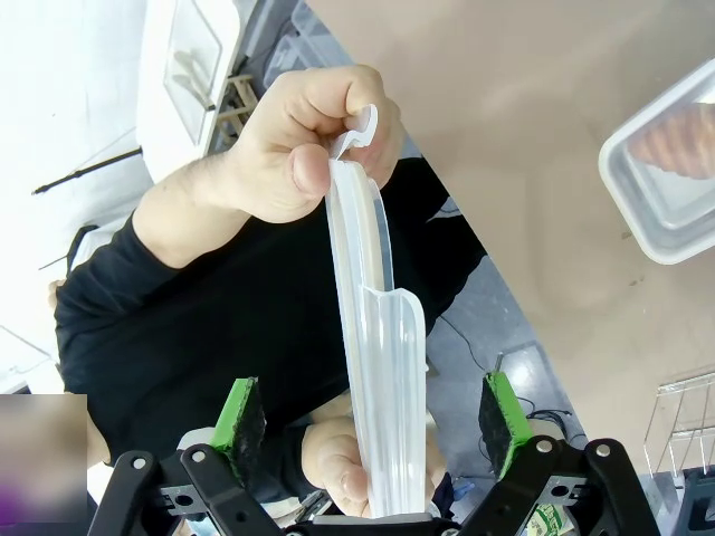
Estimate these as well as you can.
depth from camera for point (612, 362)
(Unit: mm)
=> 445
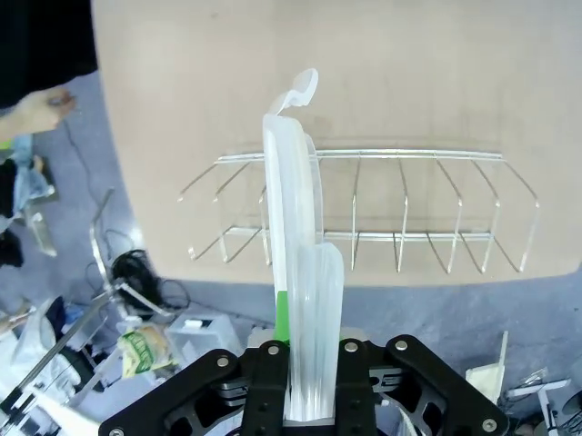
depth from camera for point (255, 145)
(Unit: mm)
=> 337
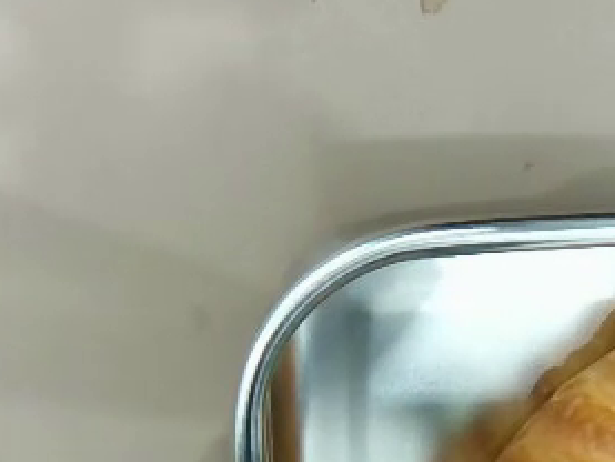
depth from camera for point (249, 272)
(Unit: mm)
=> 166
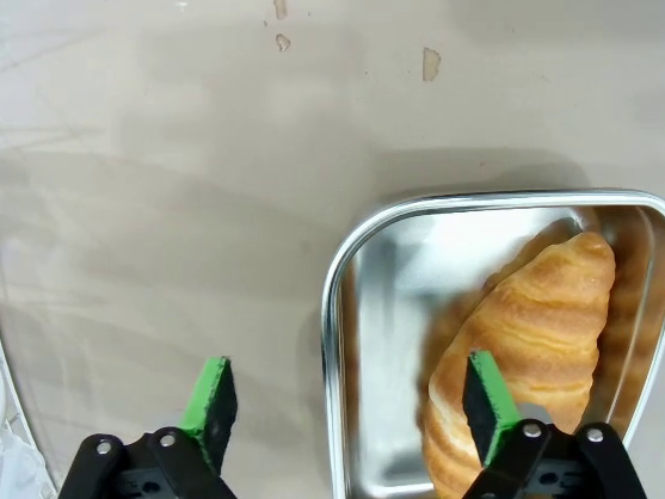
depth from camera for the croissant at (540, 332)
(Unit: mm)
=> 147
